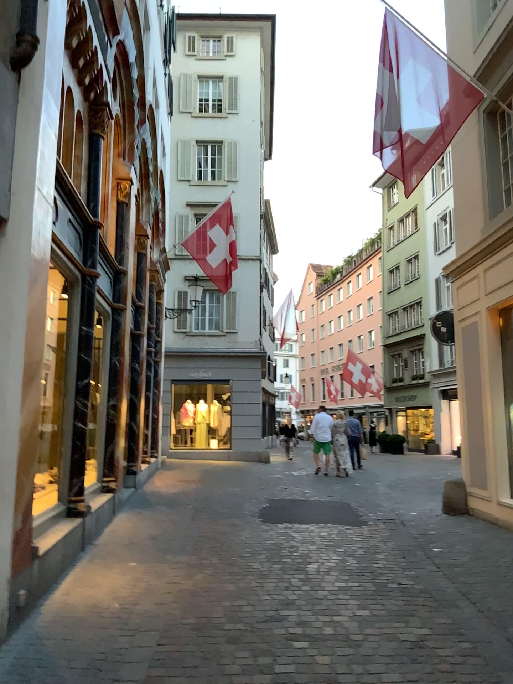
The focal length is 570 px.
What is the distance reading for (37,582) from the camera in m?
4.37

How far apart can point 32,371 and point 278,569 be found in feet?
8.82

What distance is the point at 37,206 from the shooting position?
3623 mm

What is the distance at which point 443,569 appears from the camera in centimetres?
495

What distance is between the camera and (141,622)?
3.77 metres

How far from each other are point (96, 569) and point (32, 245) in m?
2.85

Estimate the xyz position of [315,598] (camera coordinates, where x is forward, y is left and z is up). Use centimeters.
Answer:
(418, -44, -194)

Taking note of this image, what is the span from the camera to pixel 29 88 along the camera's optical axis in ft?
11.4

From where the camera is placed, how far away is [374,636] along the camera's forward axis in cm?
356

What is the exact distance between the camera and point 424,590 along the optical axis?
4.40 meters

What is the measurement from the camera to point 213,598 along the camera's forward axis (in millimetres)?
4191

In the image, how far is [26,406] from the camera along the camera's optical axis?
3645mm

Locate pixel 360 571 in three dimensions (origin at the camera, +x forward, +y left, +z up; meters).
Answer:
(4.81, -0.89, -2.00)

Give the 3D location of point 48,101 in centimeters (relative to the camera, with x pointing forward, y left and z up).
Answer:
(400, 146, 164)
